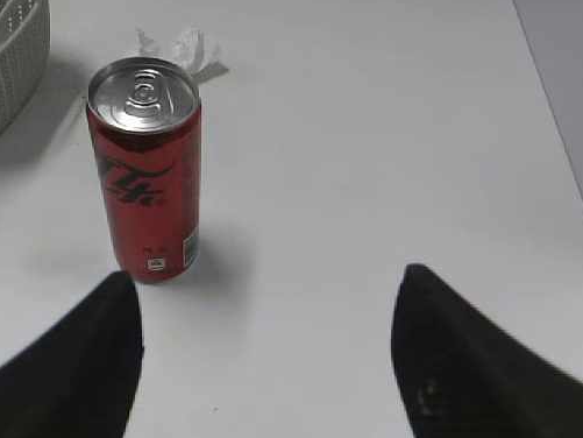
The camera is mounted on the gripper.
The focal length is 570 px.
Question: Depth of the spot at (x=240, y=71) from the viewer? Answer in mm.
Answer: 517mm

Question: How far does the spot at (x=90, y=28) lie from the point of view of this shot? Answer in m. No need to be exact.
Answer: 0.53m

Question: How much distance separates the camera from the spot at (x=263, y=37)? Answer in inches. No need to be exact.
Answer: 22in

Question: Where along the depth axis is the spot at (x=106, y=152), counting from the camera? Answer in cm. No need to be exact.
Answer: 28cm

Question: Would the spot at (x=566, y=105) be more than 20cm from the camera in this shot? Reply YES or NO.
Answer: YES

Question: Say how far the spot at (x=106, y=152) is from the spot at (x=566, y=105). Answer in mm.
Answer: 416mm

